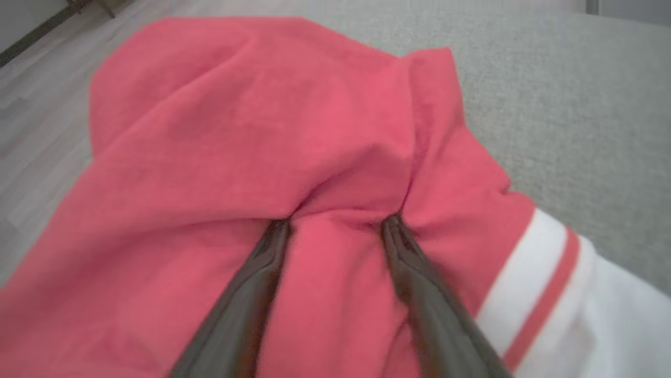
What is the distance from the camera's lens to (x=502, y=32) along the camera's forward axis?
0.460 ft

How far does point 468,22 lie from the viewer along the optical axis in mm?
152

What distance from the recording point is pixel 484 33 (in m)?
0.14

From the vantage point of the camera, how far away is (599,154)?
0.304 ft

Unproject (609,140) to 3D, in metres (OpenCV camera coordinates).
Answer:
(0.108, -0.024, 0.096)

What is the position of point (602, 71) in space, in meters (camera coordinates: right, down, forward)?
(0.128, -0.063, 0.115)

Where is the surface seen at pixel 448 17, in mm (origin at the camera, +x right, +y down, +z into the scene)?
(72, -117, 159)

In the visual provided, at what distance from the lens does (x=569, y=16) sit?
143 mm

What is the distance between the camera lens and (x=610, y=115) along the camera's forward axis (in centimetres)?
10.2

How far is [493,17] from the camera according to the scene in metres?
0.15

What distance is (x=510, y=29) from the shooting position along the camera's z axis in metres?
0.14

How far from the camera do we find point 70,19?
1205mm
